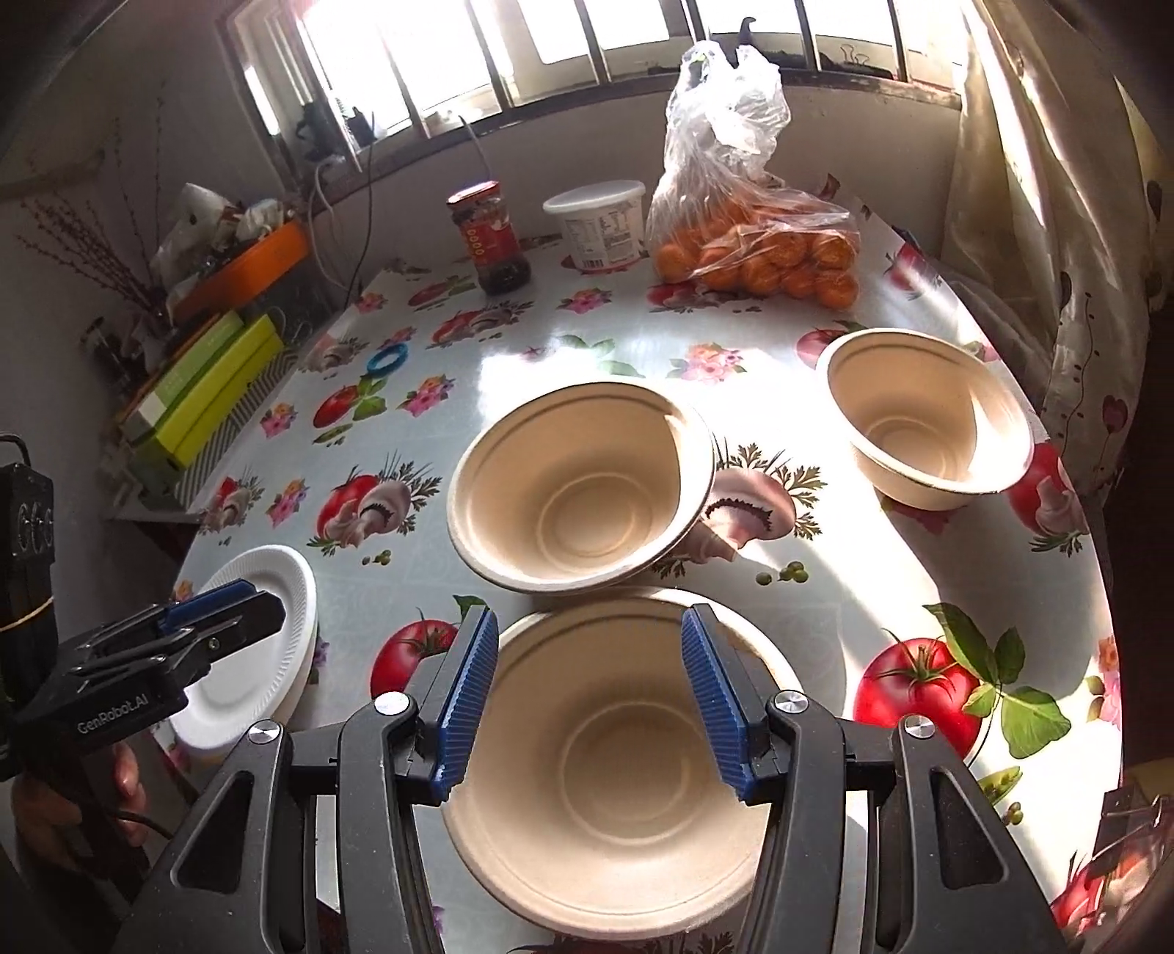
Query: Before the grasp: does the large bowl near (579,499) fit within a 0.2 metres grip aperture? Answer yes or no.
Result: Yes.
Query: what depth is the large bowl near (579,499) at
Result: Roughly 25.7 centimetres.
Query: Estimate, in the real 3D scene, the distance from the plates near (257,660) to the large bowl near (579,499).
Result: They're about 26.2 centimetres apart.
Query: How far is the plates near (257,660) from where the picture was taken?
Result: Around 24.9 centimetres.
